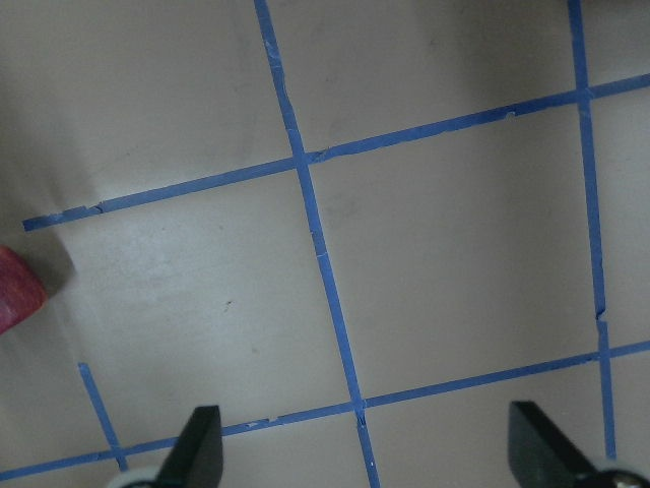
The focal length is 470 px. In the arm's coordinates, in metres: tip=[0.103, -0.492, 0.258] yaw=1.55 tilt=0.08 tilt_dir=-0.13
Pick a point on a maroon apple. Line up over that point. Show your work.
Maroon apple: pixel (23, 295)
Where the gripper would land: (343, 253)
Gap right in the image ≈ -0.266 m
Gap up in the image ≈ -0.024 m
Image right, in the arm's axes = (cos(yaw), sin(yaw)) = (cos(1.55), sin(1.55)) = (0.021, 1.000)
Image up, in the arm's axes = (-sin(yaw), cos(yaw)) = (-1.000, 0.021)
Move = gap right * image right + gap up * image up = -0.266 * (0.021, 1.000) + (-0.024) * (-1.000, 0.021) = (0.018, -0.267) m
Target = tip + move = (0.103, -0.492) + (0.018, -0.267) = (0.121, -0.759) m
Distance to move = sqrt(0.018^2 + (-0.267)^2) = 0.268 m
Already lined up (within 0.02 m)? 0.268 >= 0.02, so no
